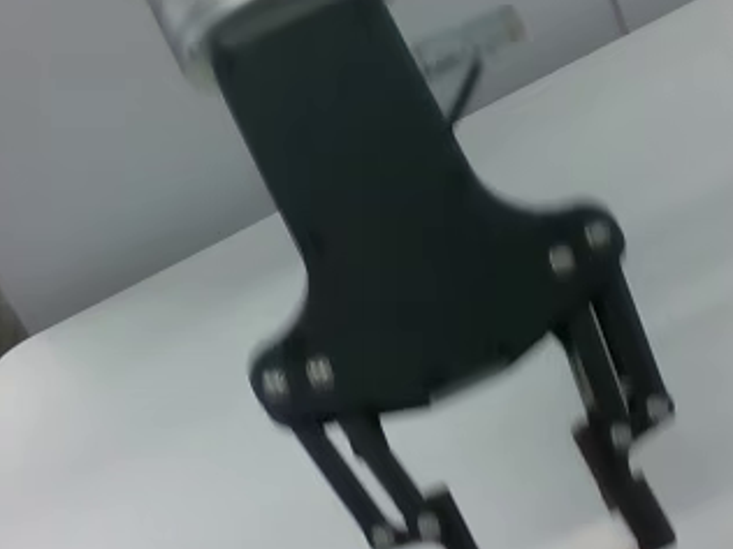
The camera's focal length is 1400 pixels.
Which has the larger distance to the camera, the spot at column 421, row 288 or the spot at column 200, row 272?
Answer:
spot at column 200, row 272
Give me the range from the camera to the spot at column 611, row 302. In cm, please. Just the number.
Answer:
34.1
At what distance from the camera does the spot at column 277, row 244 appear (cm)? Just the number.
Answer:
74.1
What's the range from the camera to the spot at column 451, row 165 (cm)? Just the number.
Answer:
33.3
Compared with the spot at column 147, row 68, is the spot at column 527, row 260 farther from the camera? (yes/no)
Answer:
No.
